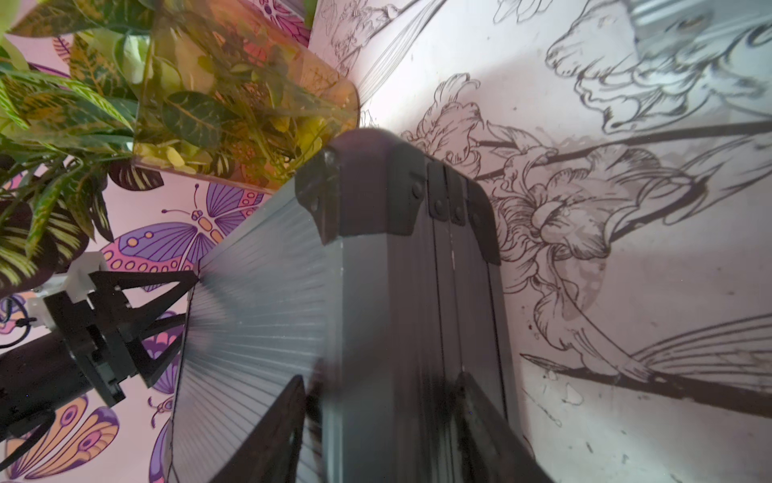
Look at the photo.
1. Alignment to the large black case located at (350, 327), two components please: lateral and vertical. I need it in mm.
Left: 9 mm; up: 31 mm.
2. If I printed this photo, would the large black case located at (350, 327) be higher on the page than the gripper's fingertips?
Yes.
